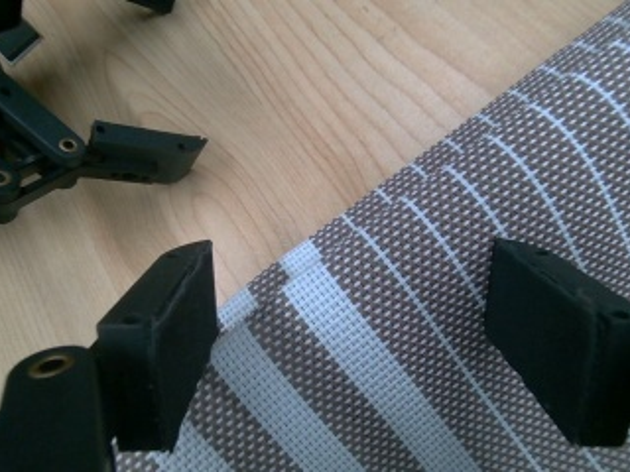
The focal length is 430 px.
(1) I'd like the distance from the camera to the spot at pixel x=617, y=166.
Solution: 0.119m.
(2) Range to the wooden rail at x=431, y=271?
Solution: I can't spot any wooden rail.
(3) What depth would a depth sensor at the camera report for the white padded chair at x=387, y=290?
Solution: I don't see any white padded chair in this image.
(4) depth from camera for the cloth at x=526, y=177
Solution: 0.117m.
